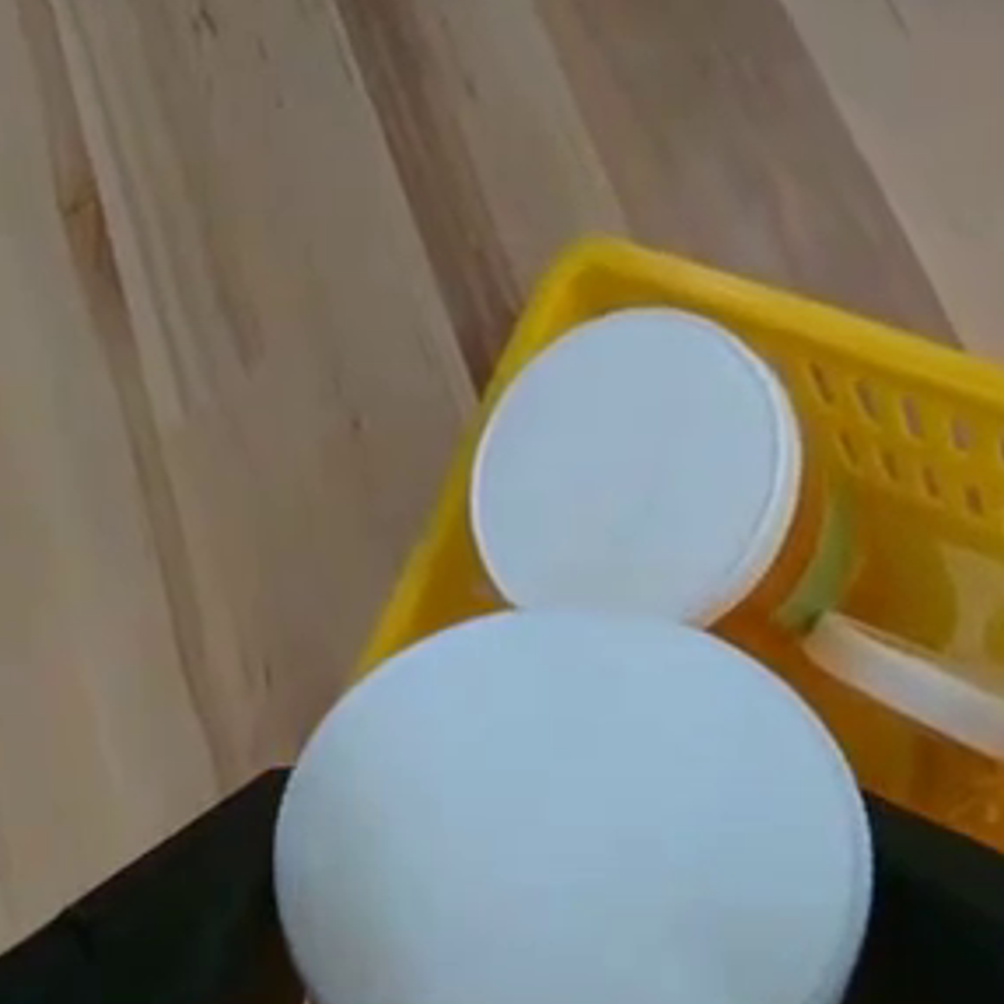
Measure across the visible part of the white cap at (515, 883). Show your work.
Physical span ≈ 4.3 cm
Edges: (278, 883), (869, 883)
Apparent span = 869 − 278 = 591 px
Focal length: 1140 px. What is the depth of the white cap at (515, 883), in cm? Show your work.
Depth = focal length × physical span ÷ apparent span = 1140 × 4.3 ÷ 591 = 8.3 cm
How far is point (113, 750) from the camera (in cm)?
29.2
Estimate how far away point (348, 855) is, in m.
0.086
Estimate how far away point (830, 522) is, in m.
0.156
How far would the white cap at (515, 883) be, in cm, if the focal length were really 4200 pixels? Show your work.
Depth = focal length × physical span ÷ apparent span = 4200 × 4.3 ÷ 591 = 30.6 cm
